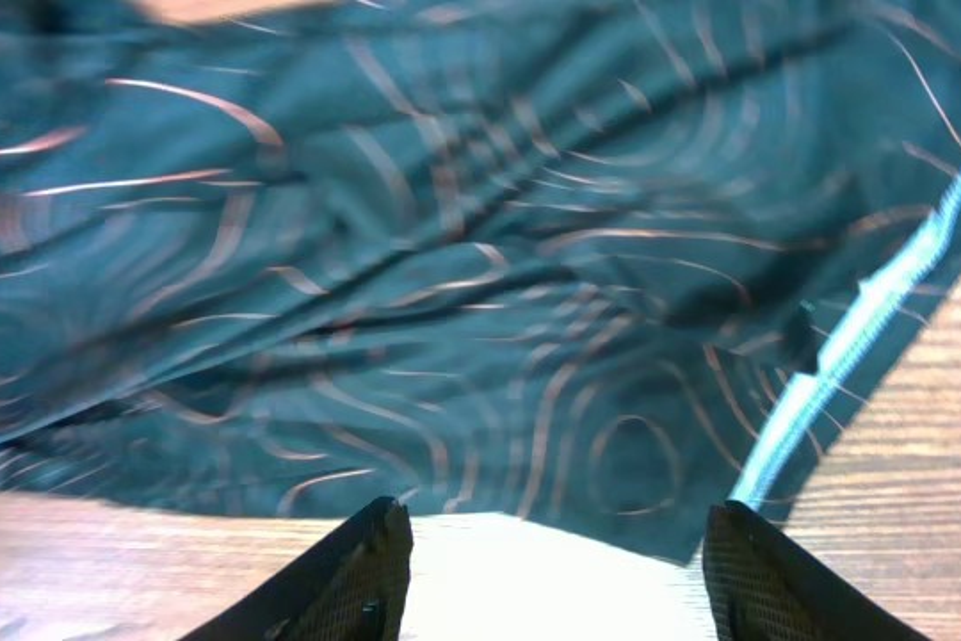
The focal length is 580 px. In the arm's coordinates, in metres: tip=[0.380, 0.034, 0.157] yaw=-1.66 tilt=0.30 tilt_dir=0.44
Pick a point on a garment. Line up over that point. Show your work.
Garment: at (436, 251)
Where the gripper would land: (616, 335)
Error right in the image ≈ -0.084 m
Error up in the image ≈ 0.037 m
Image right, in the arm's axes = (cos(yaw), sin(yaw)) = (cos(-1.66), sin(-1.66)) = (-0.089, -0.996)
Image up, in the arm's axes = (-sin(yaw), cos(yaw)) = (0.996, -0.089)
Move = error right × image right + error up × image up = -0.084 × (-0.089, -0.996) + 0.037 × (0.996, -0.089) = (0.044, 0.080) m
Target = tip + move = (0.380, 0.034) + (0.044, 0.080) = (0.424, 0.114) m
Distance to move = √(0.044² + 0.080²) = 0.091 m
Lined up already (within 0.02 m)? 0.091 ≥ 0.02, so no
